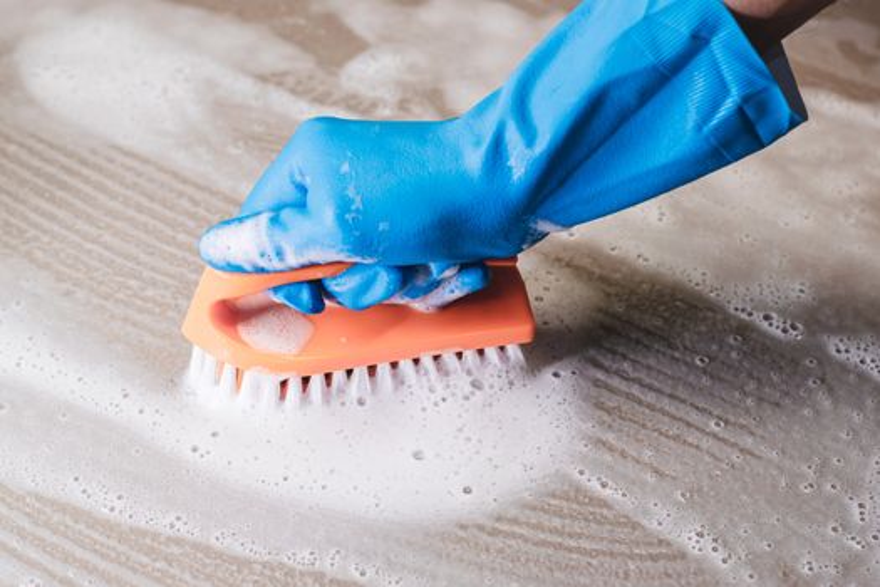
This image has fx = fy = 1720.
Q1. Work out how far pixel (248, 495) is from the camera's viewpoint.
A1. About 73.6 centimeters

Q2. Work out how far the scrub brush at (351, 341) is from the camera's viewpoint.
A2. About 73.8 centimeters

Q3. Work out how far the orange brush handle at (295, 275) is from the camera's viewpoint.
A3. About 69.8 centimeters

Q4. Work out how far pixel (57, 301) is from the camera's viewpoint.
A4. About 80.2 centimeters

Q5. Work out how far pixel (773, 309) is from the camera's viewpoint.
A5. About 81.4 centimeters

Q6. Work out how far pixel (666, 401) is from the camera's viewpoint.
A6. About 77.5 centimeters

